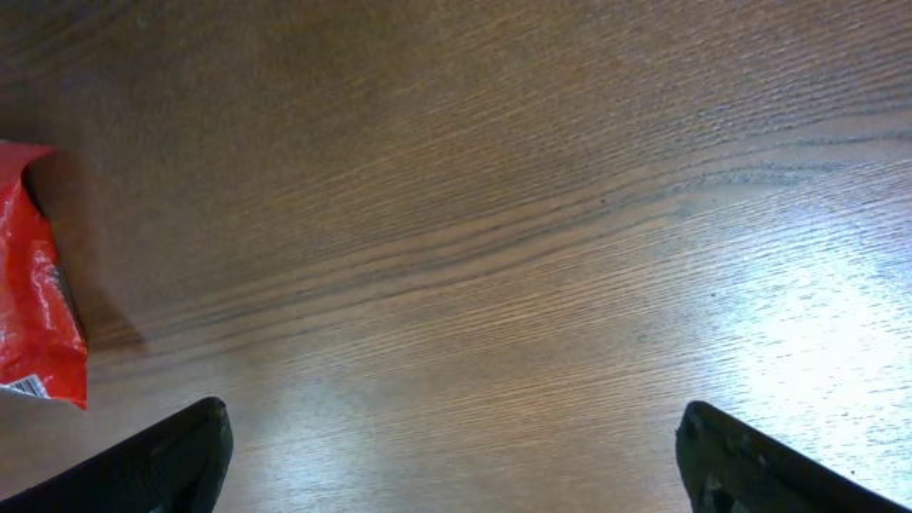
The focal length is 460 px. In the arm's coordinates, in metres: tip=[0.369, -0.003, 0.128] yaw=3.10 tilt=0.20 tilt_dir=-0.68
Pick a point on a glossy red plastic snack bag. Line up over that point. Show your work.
Glossy red plastic snack bag: pixel (43, 344)
Spot straight below the gripper: (498, 241)
Gap right in the picture ≈ -0.269 m
Gap up in the picture ≈ -0.074 m
Picture right, in the arm's axes = (cos(yaw), sin(yaw)) = (cos(3.10), sin(3.10)) = (-0.999, 0.042)
Picture up, in the arm's axes = (-sin(yaw), cos(yaw)) = (-0.042, -0.999)
Move = gap right · picture right + gap up · picture up = -0.269 · (-0.999, 0.042) + (-0.074) · (-0.042, -0.999) = (0.272, 0.063) m
New position = tip + move = (0.369, -0.003) + (0.272, 0.063) = (0.641, 0.060) m
Distance to move = √(0.272² + 0.063²) = 0.279 m
Lined up before moving (within 0.02 m)? 0.279 ≥ 0.02, so no
